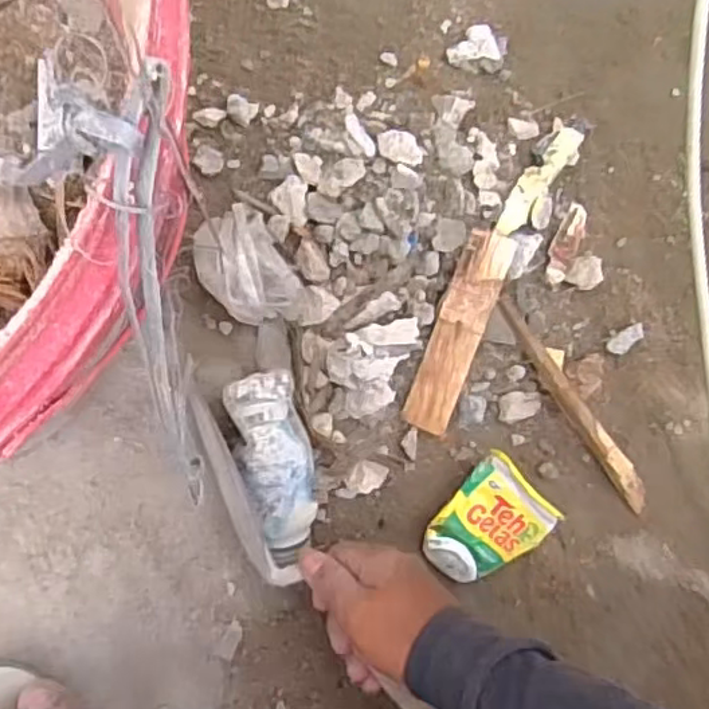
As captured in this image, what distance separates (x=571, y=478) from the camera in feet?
1.989

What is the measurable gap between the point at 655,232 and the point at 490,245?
0.564 feet

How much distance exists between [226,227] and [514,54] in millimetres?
277

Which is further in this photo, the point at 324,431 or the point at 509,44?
the point at 509,44

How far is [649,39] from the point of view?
2.112 ft

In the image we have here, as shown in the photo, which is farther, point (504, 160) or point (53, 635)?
point (504, 160)

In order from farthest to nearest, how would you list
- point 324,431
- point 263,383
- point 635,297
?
point 635,297 > point 324,431 > point 263,383

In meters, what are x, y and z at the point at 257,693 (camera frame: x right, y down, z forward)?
(-0.071, 0.247, 0.544)

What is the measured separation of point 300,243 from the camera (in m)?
0.559

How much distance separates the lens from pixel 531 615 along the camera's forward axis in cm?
59.4

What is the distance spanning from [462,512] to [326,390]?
13.2 cm

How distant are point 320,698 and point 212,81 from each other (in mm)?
463

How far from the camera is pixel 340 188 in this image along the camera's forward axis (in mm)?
553

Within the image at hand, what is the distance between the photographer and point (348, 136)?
0.563 meters

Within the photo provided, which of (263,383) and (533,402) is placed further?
(533,402)

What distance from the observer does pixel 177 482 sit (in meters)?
0.544

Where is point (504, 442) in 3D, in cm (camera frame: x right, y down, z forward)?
(11.5, 6.9, 60.0)

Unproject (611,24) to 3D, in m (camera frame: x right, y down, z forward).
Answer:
(0.204, -0.262, 0.645)

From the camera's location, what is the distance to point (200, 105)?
57.2cm

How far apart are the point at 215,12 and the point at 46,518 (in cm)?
38.9

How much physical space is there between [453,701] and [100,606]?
25.4cm

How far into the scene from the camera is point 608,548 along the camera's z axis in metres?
0.610

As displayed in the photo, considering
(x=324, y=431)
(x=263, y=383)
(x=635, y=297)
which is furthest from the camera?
(x=635, y=297)
